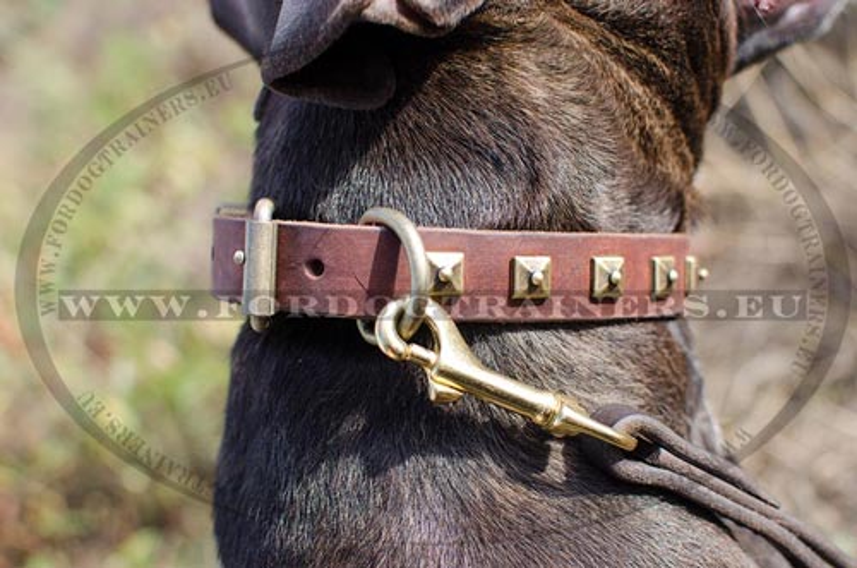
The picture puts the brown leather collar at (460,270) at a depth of 49.4 centimetres.
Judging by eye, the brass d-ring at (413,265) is 48.0 centimetres from the camera.
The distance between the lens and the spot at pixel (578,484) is 50.8 centimetres.
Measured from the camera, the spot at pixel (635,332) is 54.3 centimetres away.
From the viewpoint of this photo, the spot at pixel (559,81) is 52.4 centimetres away.
